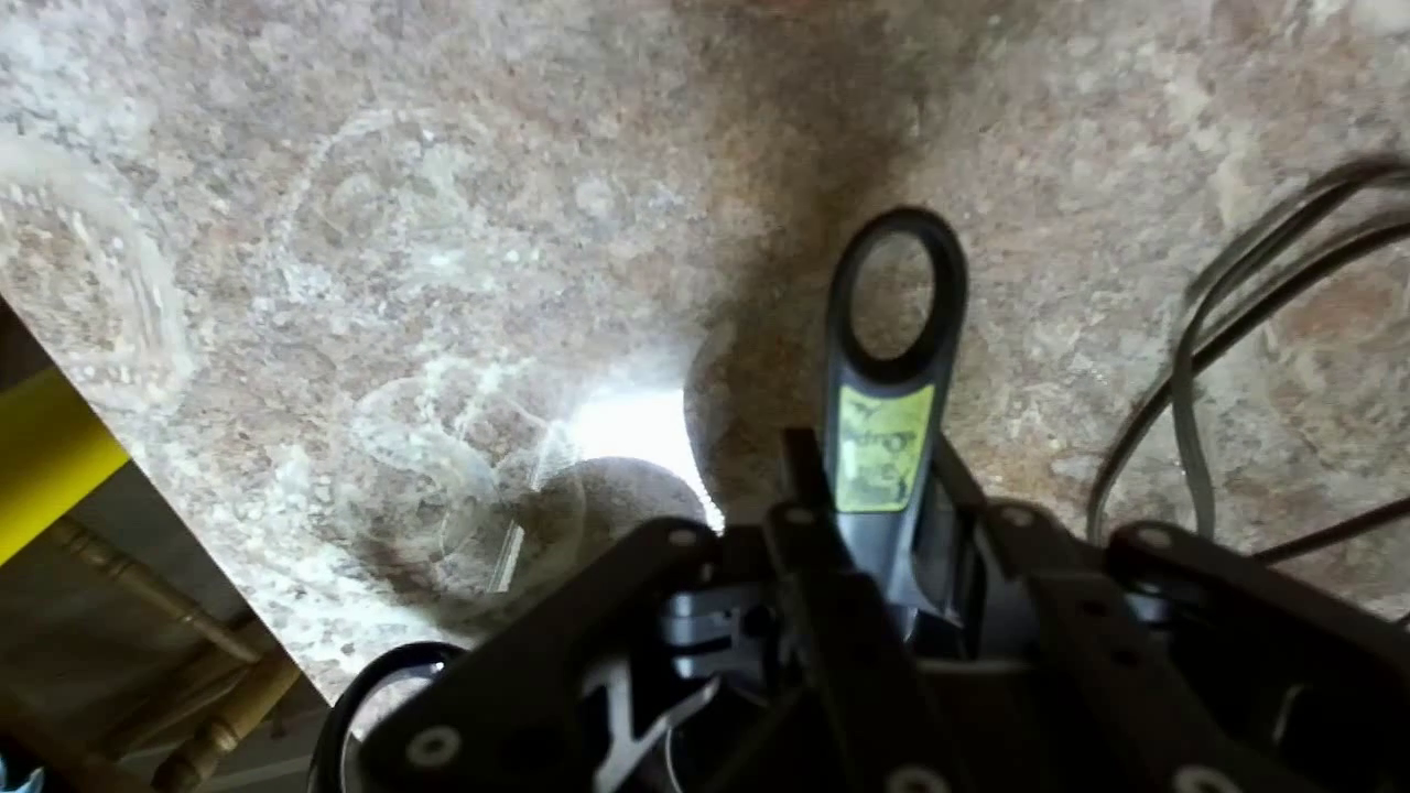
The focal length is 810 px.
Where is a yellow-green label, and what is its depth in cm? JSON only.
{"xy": [884, 425], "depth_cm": 14.5}
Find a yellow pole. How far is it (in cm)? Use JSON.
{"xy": [61, 453], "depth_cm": 40.5}
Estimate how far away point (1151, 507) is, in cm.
25.3
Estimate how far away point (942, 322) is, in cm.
14.2
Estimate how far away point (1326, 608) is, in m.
0.10
